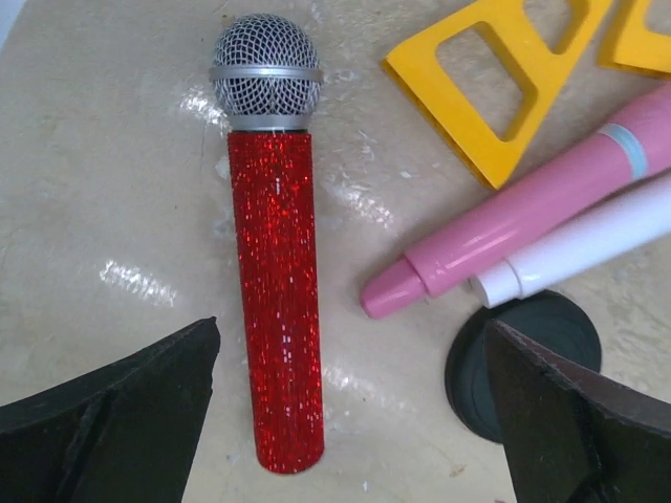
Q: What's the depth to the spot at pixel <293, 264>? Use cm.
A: 22.1 cm
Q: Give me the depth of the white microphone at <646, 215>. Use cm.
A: 24.9 cm
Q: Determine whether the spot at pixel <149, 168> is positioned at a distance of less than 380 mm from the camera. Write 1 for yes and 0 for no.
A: 1
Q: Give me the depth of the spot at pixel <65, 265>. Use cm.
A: 24.4 cm
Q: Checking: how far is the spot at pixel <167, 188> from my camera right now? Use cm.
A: 24.2 cm
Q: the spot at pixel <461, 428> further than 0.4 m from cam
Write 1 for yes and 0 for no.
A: 0
